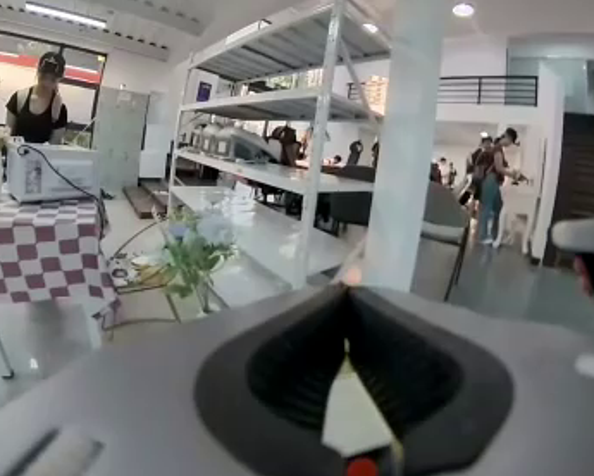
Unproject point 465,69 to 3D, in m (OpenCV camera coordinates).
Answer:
(4.530, -4.302, 5.025)

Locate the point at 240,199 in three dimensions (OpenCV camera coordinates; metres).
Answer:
(-0.557, -0.361, 2.539)

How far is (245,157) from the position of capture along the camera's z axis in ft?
6.115

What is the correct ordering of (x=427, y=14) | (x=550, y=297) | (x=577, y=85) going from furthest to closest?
(x=577, y=85) → (x=550, y=297) → (x=427, y=14)

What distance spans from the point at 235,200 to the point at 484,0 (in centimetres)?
745.4

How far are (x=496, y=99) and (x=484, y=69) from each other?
3.134 ft

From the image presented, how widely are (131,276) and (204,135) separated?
136.1cm

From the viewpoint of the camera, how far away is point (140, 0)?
2.350 metres

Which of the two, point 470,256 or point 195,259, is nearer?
point 195,259

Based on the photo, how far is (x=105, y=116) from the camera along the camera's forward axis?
3.887 meters

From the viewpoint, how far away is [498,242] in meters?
2.816

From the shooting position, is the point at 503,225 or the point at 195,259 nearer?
the point at 195,259

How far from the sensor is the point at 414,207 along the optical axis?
1.288 meters

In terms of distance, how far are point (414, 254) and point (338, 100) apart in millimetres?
952

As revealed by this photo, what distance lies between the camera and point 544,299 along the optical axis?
161.1cm

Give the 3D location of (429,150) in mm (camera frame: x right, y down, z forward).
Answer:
(715, -443, 1227)

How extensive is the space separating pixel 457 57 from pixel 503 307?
701.0 cm

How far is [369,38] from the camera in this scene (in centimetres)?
110.0

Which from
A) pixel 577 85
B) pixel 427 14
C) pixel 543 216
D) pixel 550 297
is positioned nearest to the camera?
pixel 427 14

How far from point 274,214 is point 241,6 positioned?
2.448m

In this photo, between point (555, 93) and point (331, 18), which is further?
point (555, 93)

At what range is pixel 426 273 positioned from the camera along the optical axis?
215.2 cm

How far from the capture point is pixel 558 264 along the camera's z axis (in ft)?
6.650
